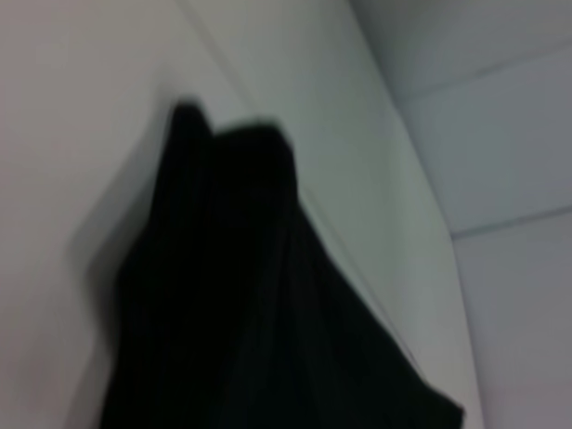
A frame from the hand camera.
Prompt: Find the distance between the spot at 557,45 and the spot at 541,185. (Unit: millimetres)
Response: 278 mm

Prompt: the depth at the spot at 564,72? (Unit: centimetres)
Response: 96.8 cm

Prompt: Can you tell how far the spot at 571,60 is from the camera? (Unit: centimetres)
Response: 95.4 cm

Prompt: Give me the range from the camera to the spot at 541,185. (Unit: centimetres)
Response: 110.4 cm

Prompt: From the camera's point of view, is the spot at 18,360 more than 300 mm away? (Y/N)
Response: N

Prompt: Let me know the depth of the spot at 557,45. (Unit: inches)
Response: 37.1 in

